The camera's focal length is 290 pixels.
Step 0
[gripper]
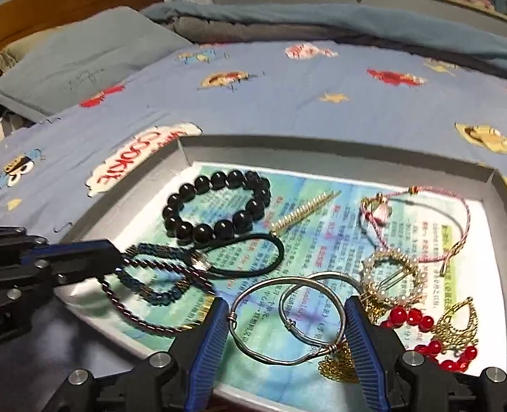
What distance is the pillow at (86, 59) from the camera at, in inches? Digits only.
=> 27.1
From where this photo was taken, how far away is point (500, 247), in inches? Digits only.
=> 5.4
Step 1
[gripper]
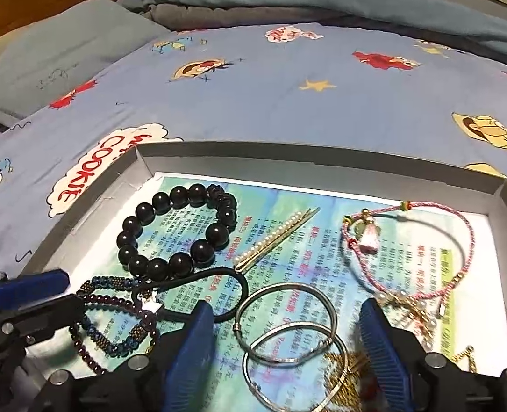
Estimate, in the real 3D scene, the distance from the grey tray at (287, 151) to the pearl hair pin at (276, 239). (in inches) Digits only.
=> 2.4
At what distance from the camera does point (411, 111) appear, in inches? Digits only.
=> 11.3
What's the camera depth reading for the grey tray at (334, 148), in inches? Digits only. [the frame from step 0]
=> 8.7
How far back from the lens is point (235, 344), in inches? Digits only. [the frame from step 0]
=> 5.3
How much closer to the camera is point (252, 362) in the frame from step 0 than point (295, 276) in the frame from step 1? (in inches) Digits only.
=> 1.0
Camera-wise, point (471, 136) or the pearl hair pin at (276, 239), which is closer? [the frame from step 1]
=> pearl hair pin at (276, 239)
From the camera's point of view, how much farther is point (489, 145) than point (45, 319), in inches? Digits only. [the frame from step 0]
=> 3.9
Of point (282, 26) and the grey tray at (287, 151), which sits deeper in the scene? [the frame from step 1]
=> point (282, 26)
